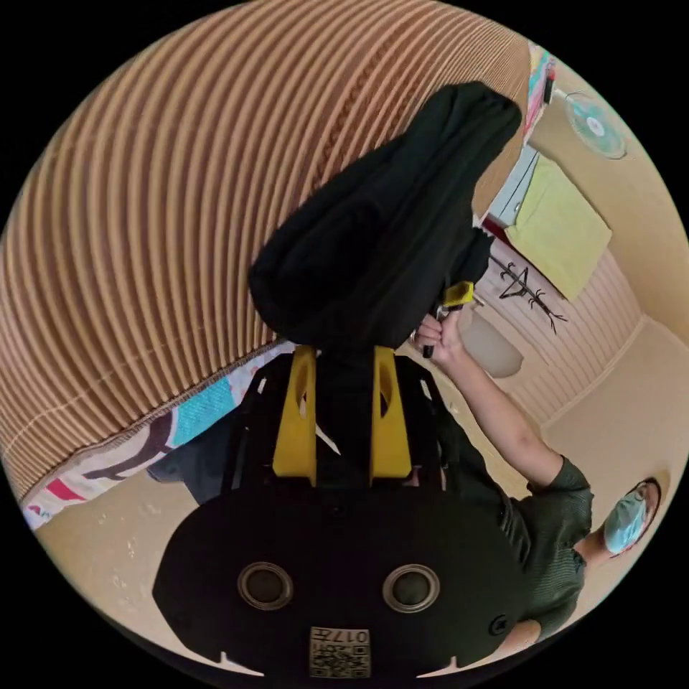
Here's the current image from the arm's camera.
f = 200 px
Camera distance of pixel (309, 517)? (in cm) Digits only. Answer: 4.4
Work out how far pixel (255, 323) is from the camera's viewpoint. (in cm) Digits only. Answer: 21.5
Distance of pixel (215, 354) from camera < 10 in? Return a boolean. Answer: True
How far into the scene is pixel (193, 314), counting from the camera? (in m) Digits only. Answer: 0.137
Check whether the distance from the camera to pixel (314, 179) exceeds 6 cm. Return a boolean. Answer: True
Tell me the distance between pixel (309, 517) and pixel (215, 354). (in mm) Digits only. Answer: 193
